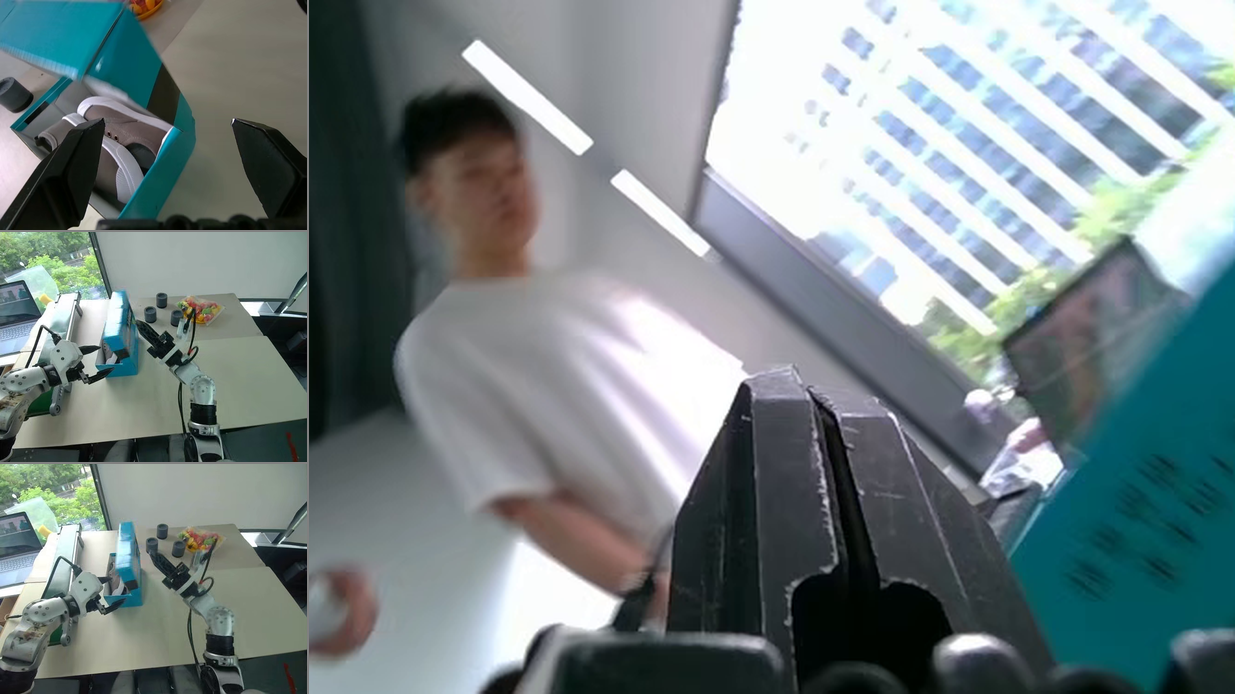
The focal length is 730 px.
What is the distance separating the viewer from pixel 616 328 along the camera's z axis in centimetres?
111.6

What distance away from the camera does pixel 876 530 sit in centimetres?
6.8

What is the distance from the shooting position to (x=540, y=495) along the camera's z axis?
3.167ft

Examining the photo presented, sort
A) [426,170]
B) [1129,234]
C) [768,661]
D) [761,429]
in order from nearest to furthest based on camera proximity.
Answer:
1. [768,661]
2. [761,429]
3. [1129,234]
4. [426,170]

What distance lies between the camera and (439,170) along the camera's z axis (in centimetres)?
100.0

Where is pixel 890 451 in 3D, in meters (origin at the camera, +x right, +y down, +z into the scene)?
(0.013, 0.011, 0.079)

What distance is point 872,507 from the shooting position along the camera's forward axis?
7.0cm

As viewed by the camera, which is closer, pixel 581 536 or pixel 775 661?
pixel 775 661

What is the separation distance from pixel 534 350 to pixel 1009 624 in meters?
1.022

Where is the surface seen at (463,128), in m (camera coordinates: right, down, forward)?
(-0.428, -0.304, 0.999)

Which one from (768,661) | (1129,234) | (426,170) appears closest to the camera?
(768,661)

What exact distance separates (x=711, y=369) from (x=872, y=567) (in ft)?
3.739

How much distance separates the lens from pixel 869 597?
0.212 ft

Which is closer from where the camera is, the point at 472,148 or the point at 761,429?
the point at 761,429

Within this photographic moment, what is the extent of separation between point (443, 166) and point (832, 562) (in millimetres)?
1077

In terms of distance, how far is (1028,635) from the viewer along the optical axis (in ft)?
0.211

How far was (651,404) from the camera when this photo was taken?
107.8cm

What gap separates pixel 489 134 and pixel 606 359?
1.167 feet

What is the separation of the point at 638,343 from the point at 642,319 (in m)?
0.047

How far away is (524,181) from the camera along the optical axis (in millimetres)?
1058

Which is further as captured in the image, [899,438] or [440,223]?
[440,223]

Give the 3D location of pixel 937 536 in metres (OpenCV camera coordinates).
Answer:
(0.016, 0.018, 0.069)
